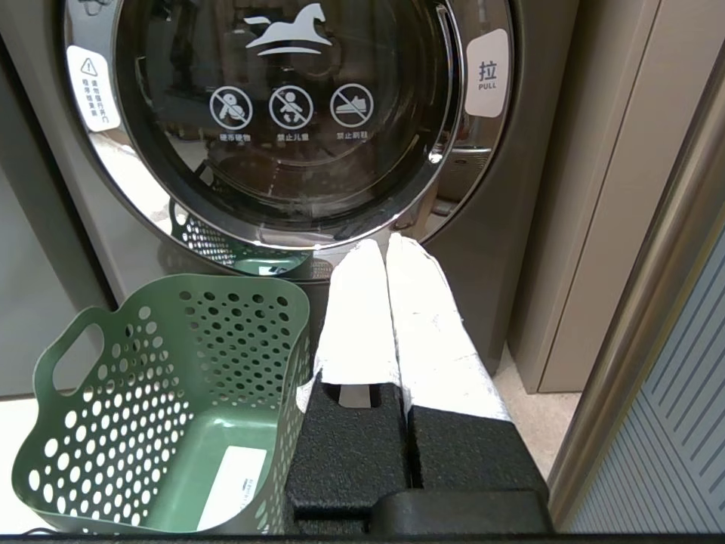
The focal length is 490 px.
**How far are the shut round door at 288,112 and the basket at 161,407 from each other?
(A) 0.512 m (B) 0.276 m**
(A)

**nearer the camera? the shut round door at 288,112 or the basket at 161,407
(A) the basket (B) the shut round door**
(B)

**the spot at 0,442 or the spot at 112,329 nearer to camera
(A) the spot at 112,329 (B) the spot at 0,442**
(A)

